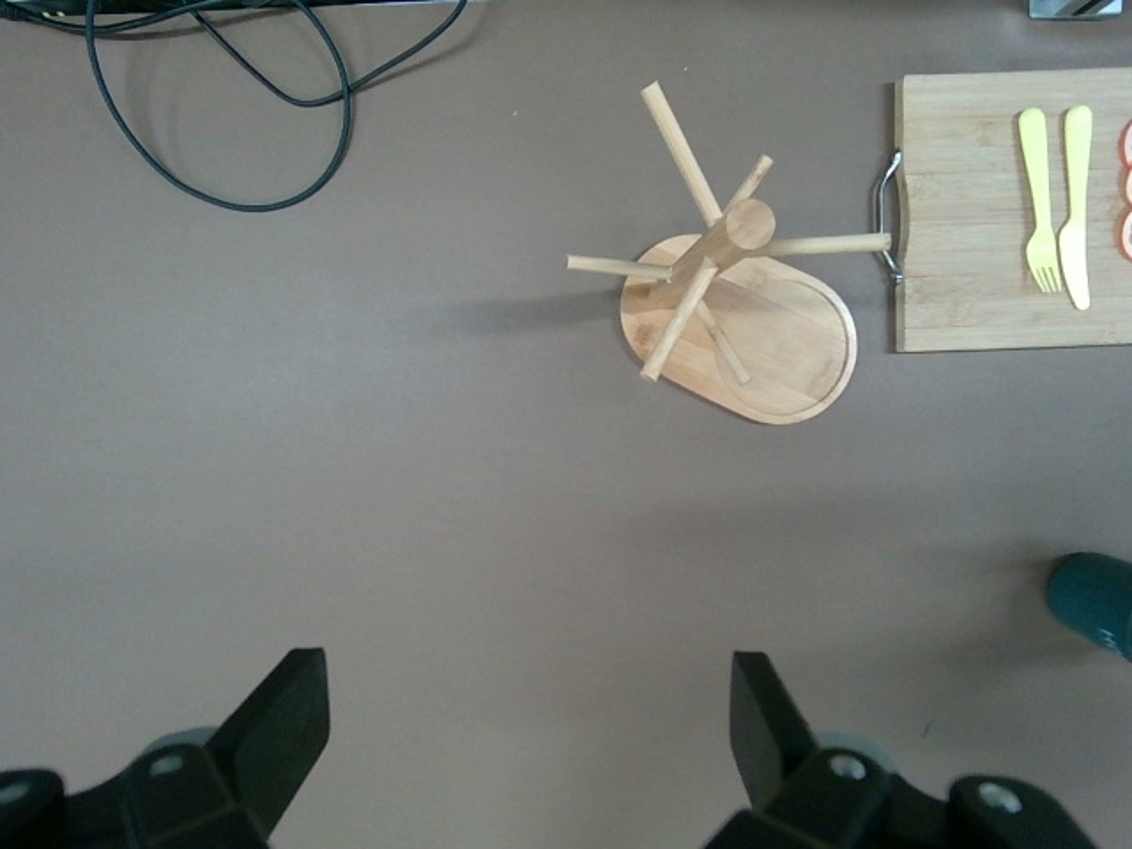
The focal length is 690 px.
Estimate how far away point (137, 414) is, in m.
0.613
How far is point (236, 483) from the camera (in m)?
0.620
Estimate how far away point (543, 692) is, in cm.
64.0
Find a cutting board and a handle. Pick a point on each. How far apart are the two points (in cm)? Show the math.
Cutting board: at (968, 296), depth: about 60.5 cm
Handle: at (1032, 122), depth: about 58.8 cm
Offset in the image plane: about 15.4 cm
Depth offset = 60.5 - 58.8 = 1.7 cm
Distance = sqrt(offset in the image plane^2 + depth offset^2) = sqrt(15.4^2 + 1.7^2) = 15.5 cm
